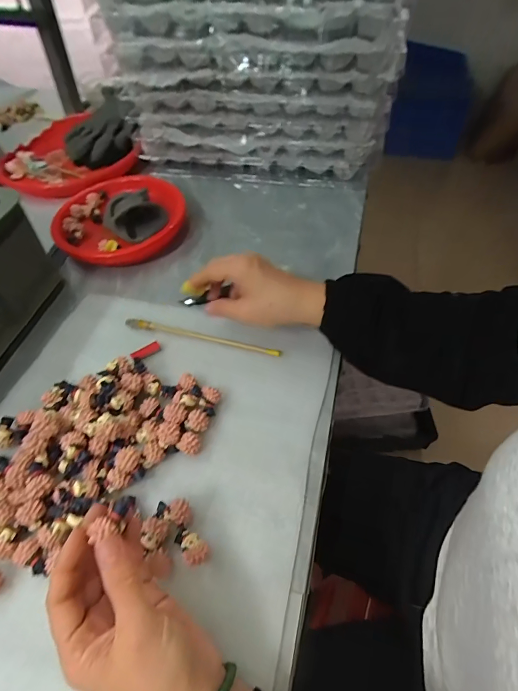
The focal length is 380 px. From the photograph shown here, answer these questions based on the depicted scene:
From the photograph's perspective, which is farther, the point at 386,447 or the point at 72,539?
the point at 386,447

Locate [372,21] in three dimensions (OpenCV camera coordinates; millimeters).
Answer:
(135, -384, 451)

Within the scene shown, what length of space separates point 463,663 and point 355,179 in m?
0.59

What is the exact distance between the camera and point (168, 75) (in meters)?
0.55

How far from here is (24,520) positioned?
0.30 m

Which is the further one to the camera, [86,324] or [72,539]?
[86,324]

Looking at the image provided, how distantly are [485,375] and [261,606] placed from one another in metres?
0.28

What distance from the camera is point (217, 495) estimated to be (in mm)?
327

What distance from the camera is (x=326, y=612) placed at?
67.8 cm

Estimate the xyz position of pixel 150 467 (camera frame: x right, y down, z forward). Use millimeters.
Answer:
(-96, 108, 337)

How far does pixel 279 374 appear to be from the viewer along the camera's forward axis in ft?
1.30

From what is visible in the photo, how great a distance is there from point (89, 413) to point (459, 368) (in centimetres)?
34.3

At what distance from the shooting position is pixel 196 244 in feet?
1.78

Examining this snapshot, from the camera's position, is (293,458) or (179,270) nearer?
(293,458)

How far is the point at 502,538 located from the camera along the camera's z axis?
0.23 m

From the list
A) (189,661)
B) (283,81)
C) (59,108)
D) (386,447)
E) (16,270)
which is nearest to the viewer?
(189,661)

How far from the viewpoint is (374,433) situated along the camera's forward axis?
1073 mm

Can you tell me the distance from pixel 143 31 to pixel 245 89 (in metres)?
0.15

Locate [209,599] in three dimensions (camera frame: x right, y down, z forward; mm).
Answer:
(-36, 187, 281)

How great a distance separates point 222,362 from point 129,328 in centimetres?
12.4

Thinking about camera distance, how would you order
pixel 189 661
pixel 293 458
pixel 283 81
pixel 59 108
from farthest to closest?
1. pixel 59 108
2. pixel 283 81
3. pixel 293 458
4. pixel 189 661

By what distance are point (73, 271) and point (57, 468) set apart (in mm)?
287

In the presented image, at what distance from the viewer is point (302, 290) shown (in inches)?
14.07
